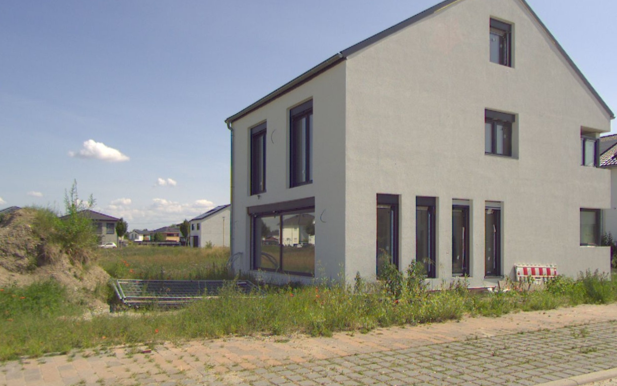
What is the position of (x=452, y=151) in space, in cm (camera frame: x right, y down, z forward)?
(428, -117, 1499)

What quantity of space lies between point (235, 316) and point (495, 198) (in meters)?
11.4

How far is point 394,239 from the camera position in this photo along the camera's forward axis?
545 inches

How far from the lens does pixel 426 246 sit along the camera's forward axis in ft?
48.0

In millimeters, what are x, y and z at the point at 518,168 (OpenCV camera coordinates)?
(6842, -764, 16500)

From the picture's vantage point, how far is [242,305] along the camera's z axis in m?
7.71

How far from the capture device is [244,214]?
60.6 ft

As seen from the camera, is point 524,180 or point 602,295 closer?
point 602,295

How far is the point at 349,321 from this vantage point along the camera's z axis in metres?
7.58

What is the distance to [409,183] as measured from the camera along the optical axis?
14.1 metres

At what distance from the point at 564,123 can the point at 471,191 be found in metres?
5.31

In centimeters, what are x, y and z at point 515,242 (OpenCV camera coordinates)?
(674, 156, 1626)

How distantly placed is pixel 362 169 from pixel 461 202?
3869mm

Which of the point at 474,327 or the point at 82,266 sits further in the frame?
the point at 82,266

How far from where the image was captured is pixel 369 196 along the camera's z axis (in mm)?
13350

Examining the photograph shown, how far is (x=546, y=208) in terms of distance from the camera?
56.3 feet

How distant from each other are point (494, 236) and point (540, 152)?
3438 millimetres

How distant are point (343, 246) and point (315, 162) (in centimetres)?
262

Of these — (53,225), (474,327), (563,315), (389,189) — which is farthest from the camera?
(389,189)

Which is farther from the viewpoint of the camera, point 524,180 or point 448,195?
point 524,180

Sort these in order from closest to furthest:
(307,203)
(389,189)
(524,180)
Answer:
1. (389,189)
2. (307,203)
3. (524,180)

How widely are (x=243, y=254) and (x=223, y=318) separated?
11.1 meters

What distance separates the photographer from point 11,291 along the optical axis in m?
9.03
